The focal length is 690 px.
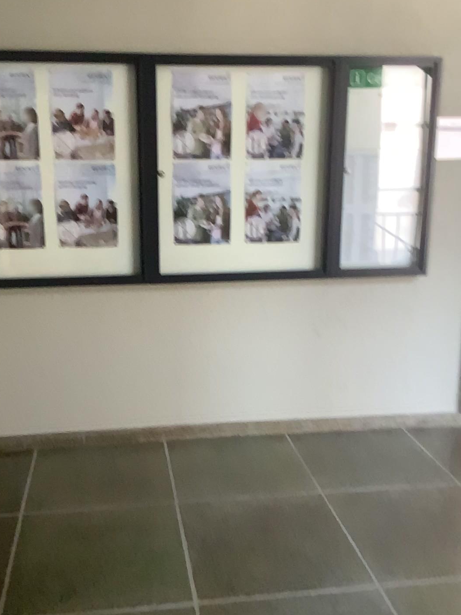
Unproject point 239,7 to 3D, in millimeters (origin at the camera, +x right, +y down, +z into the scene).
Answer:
(45, -1457, 3329)

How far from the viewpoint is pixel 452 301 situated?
3895 millimetres

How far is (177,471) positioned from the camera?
340 centimetres

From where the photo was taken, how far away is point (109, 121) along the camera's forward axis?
3.34 metres

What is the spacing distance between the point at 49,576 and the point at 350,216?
226cm

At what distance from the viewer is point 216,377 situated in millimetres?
3769

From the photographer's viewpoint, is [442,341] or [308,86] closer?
[308,86]

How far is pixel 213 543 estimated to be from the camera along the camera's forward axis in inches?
111

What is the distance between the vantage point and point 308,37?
3.43m

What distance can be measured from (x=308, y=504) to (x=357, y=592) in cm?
62

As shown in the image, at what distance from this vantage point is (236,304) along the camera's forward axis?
12.1 feet

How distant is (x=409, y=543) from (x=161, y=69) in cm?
240

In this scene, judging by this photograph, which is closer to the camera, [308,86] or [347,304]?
[308,86]

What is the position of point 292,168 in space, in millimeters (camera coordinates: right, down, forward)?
(316, -720, 3563)

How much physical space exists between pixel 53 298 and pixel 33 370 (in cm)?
40

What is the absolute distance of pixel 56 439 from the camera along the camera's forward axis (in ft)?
11.9

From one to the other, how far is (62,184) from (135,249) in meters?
0.48

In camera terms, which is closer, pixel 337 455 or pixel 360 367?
pixel 337 455

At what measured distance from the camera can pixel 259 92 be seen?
3440mm

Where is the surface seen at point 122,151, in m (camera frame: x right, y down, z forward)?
(-0.54, -0.77, 3.38)

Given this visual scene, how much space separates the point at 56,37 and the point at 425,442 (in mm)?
2790
